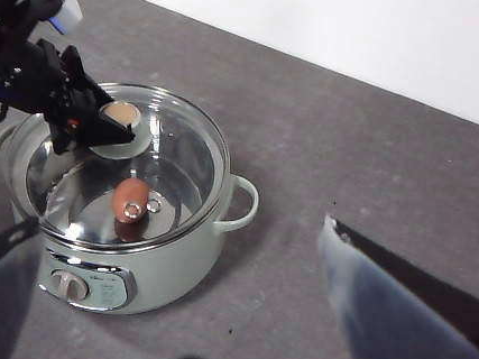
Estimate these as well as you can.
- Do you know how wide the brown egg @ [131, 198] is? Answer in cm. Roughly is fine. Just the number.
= 4
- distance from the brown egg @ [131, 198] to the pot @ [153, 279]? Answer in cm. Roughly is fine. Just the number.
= 10
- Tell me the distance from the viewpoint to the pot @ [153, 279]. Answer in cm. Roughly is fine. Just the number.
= 50
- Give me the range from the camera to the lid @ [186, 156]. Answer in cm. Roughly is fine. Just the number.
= 62
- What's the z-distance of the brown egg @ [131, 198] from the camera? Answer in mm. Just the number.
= 566
